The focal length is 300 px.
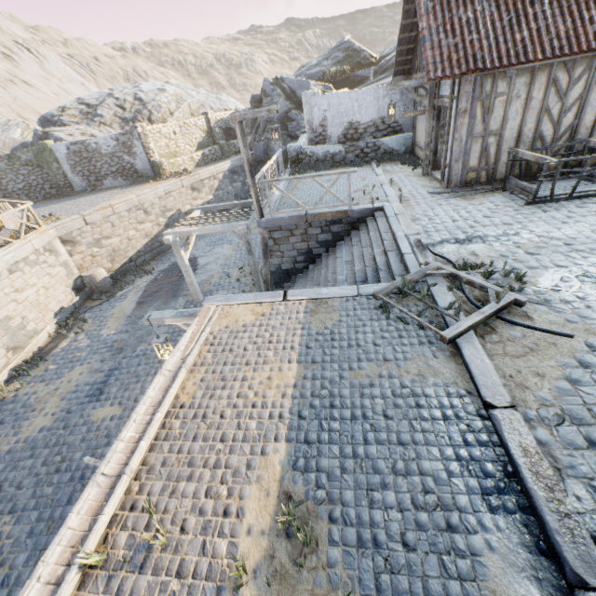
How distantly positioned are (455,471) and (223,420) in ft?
8.44

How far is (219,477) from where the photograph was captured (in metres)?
3.13

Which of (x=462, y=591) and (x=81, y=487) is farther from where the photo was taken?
(x=81, y=487)

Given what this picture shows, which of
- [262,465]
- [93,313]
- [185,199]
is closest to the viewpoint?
[262,465]

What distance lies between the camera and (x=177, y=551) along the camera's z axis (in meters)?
2.65

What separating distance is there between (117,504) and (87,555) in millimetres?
455

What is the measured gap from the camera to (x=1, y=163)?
19047 millimetres

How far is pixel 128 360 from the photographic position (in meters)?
10.0

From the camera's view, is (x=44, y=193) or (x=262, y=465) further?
(x=44, y=193)

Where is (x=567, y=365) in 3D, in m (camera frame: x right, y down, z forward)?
(3.22, 0.81, 3.56)

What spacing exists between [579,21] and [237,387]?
1133 centimetres

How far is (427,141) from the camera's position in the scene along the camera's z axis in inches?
407

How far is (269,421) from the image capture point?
3.59 metres

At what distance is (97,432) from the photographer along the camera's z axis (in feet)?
25.6

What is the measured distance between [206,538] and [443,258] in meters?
5.78

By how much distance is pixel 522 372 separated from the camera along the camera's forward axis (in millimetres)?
3568

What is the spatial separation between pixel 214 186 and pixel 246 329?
17796mm

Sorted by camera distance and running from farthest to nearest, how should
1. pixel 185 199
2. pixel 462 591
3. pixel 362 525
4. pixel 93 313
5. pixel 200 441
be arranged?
pixel 185 199 > pixel 93 313 > pixel 200 441 > pixel 362 525 > pixel 462 591

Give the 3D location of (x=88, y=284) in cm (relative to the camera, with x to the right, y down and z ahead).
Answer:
(-989, -64, 1403)

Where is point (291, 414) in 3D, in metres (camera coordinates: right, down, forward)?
(-0.07, 1.42, 3.62)

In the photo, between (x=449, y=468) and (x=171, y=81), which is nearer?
(x=449, y=468)

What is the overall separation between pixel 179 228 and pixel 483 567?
452 inches

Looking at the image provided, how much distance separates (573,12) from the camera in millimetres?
7160
